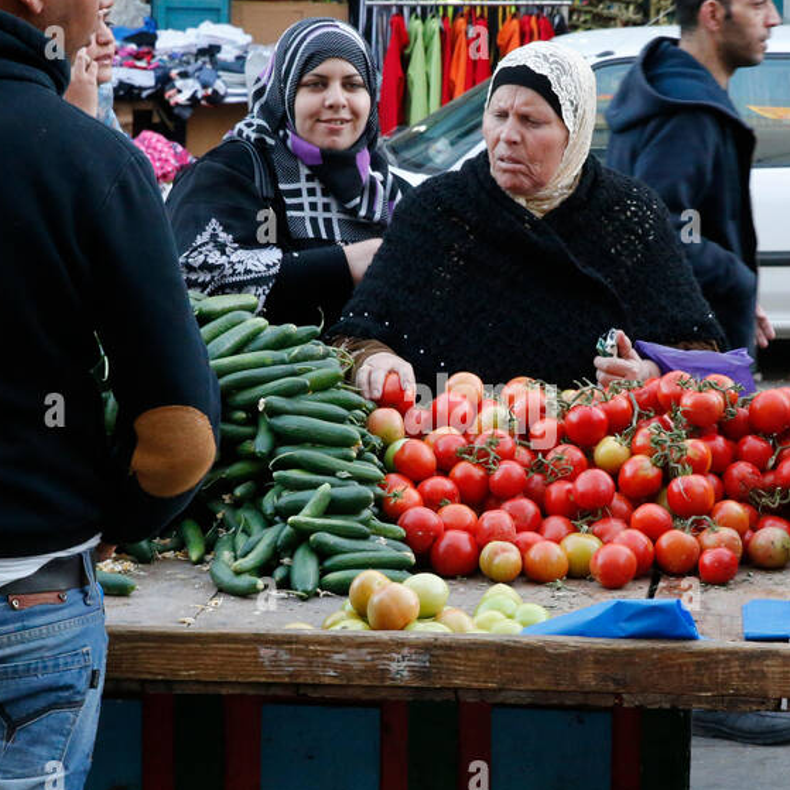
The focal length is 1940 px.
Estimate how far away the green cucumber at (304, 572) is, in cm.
357.6
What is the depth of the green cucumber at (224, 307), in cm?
418.8
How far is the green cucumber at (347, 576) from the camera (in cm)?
357.2
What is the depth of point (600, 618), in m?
3.20
